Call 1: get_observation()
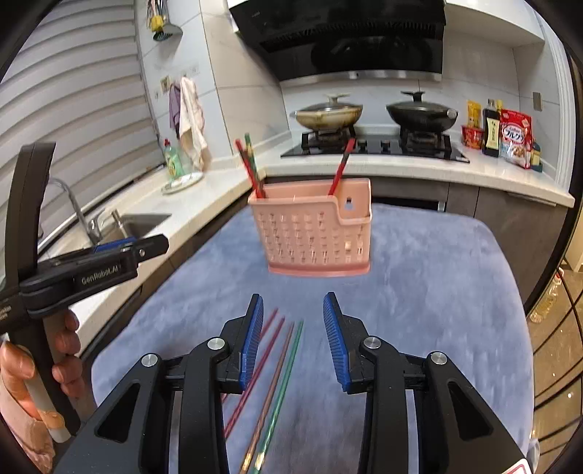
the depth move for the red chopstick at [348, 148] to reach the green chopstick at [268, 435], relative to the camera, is closer
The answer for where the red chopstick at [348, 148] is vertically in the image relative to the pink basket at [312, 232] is up.
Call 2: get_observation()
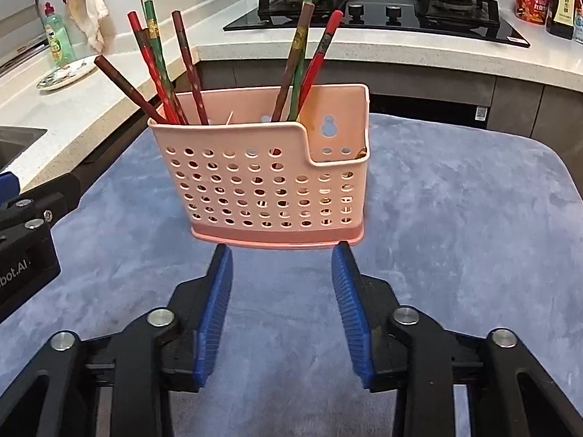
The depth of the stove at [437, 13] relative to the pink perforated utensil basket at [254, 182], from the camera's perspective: farther.
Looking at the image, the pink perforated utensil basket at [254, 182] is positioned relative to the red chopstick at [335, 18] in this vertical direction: down.
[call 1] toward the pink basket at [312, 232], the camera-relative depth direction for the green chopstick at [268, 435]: farther
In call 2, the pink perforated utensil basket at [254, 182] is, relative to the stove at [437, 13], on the left.
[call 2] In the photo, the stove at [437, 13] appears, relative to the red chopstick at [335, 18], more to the right.
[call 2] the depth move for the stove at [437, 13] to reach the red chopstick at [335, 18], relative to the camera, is closer
